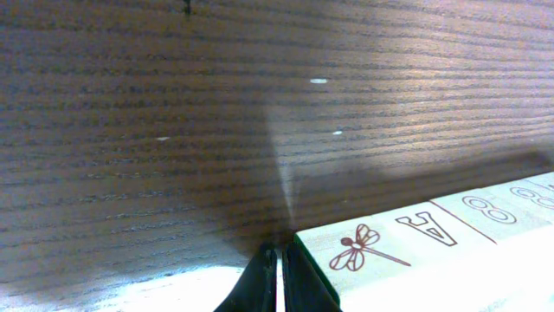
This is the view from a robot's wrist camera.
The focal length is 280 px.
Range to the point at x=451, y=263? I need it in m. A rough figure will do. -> 0.09
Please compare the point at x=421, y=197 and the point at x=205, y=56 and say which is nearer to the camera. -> point at x=205, y=56
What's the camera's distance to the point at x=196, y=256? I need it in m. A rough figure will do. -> 0.09
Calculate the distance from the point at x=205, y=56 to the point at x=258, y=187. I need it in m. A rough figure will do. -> 0.04
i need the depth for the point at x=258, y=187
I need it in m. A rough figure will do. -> 0.08
